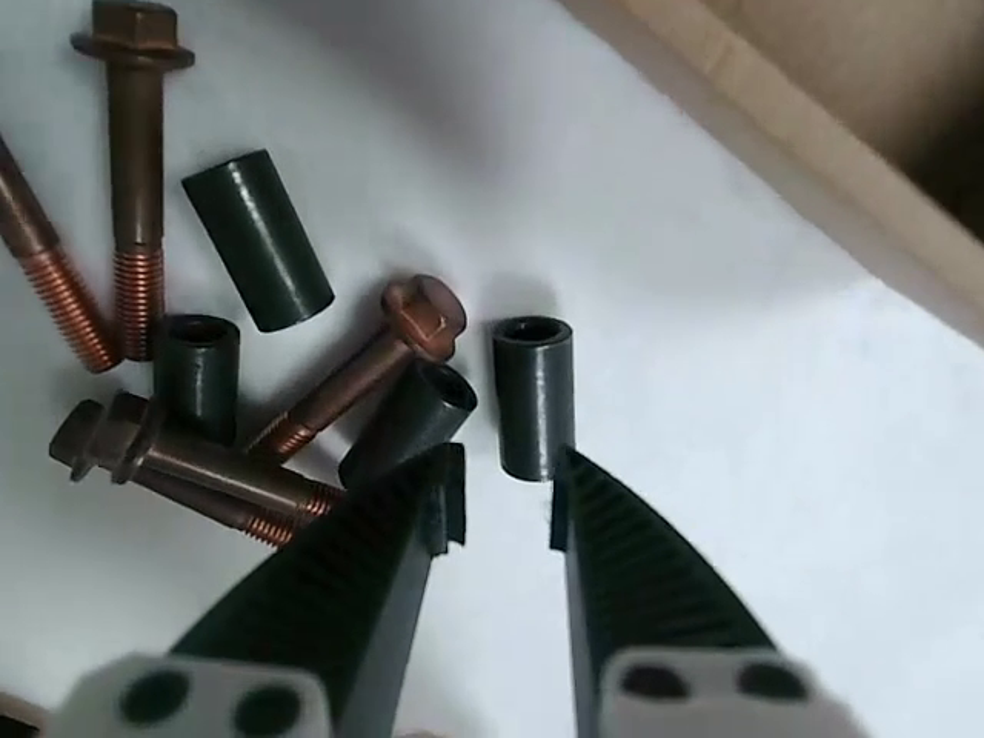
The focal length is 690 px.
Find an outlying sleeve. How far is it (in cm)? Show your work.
Pixel: (534, 397)
Edge pixels: (532, 317), (532, 482)
Apparent size = 482 − 317 = 165 px
True size ≈ 3.7 cm
Depth = focal length × true size ÷ apparent size = 690 × 3.7 ÷ 165 = 15.5 cm
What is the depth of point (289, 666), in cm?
8.0
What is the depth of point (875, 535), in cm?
17.3
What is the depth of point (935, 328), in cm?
14.9
